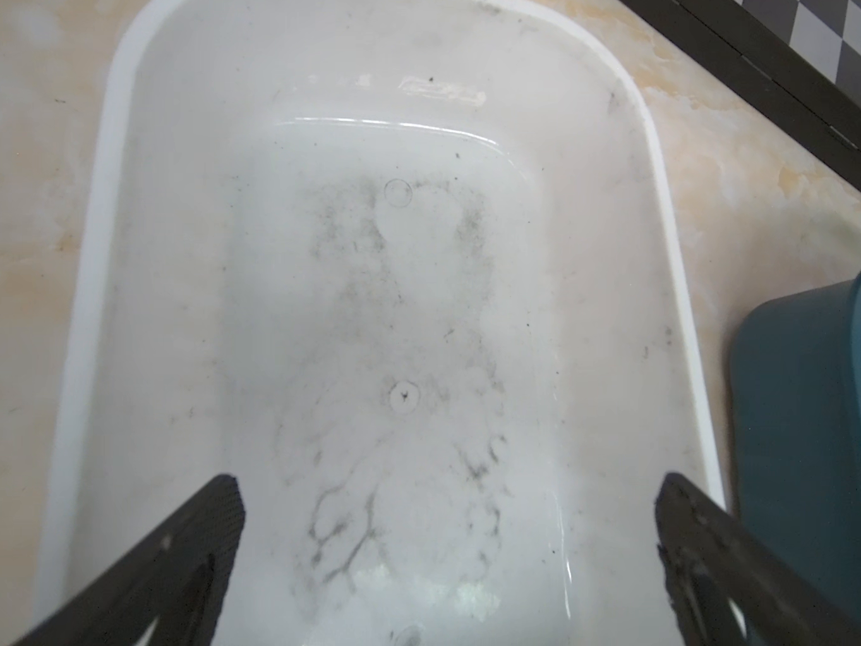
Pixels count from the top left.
Side of the scuffed white tub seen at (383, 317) with respect to the end effector: left or right?
left
In gripper-forward terms, how far away is the scuffed white tub from the tips, in meters?
0.081
